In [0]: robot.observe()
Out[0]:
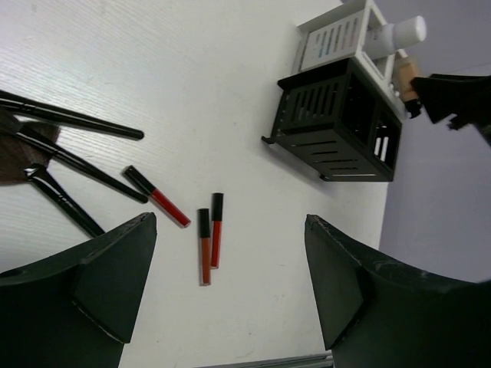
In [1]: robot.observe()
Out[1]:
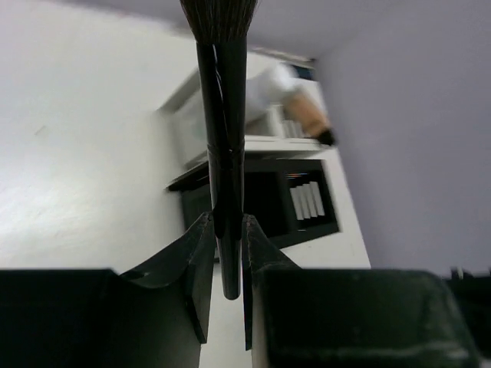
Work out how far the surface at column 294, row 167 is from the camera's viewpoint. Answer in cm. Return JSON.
{"estimate_cm": 39.7}
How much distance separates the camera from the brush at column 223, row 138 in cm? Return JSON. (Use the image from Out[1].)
{"estimate_cm": 10.0}
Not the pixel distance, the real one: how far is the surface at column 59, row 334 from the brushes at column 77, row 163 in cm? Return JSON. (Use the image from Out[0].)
{"estimate_cm": 26.1}
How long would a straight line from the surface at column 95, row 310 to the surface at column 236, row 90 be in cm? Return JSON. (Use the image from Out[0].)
{"estimate_cm": 39.4}
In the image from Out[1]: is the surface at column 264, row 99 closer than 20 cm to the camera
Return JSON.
{"estimate": false}
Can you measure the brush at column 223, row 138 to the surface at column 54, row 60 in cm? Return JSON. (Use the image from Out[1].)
{"estimate_cm": 37.7}
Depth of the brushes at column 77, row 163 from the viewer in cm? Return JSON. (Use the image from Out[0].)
{"estimate_cm": 29.8}
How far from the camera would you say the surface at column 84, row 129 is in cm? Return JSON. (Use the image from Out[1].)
{"estimate_cm": 36.9}
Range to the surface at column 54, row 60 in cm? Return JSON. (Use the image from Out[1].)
{"estimate_cm": 36.9}
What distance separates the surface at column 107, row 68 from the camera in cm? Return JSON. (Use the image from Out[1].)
{"estimate_cm": 40.9}
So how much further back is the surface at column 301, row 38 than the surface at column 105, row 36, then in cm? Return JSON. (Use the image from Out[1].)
{"estimate_cm": 23.6}
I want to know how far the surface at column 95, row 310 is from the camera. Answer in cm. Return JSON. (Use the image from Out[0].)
{"estimate_cm": 9.0}
